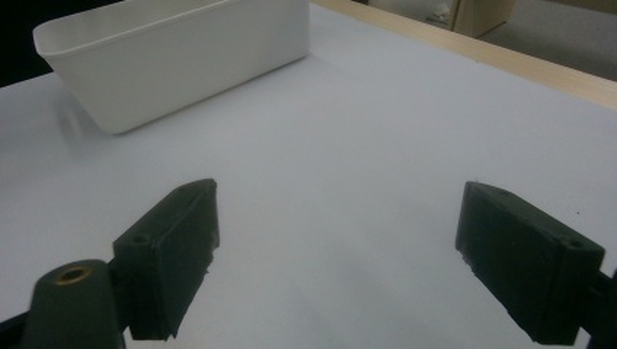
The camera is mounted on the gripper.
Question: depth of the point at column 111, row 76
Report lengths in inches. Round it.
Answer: 11 inches.

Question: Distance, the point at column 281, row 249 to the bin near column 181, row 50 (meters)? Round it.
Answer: Roughly 0.22 meters in a straight line.

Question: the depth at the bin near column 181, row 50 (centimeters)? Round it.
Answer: It's 31 centimeters away.

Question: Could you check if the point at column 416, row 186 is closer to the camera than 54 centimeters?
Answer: yes

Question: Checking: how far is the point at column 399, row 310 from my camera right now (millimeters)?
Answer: The point at column 399, row 310 sits about 187 millimeters away.

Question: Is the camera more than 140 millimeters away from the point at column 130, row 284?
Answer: no

